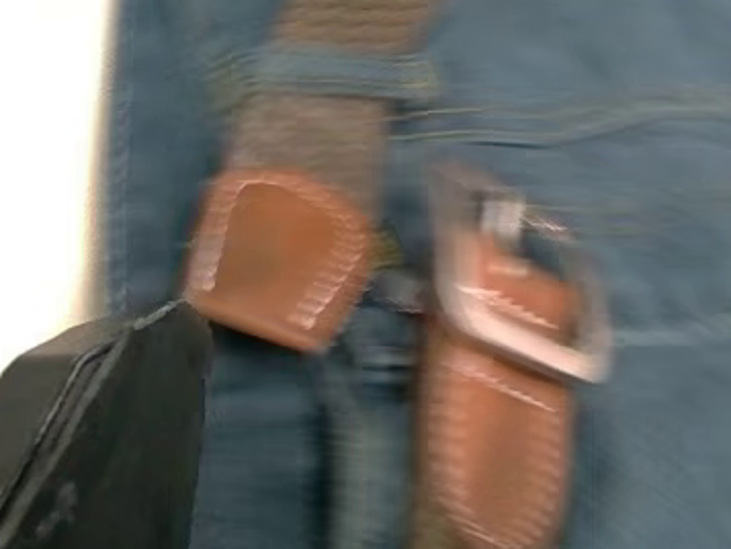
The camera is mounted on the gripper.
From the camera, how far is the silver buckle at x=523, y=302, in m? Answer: 0.157 meters
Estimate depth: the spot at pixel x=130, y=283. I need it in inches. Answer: 6.1 inches
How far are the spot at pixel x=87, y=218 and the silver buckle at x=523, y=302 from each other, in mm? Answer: 90 millimeters
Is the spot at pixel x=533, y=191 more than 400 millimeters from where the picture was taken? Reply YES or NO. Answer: NO
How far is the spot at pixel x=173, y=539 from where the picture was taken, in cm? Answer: 8.5 centimeters
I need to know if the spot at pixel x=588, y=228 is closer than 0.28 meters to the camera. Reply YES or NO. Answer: YES
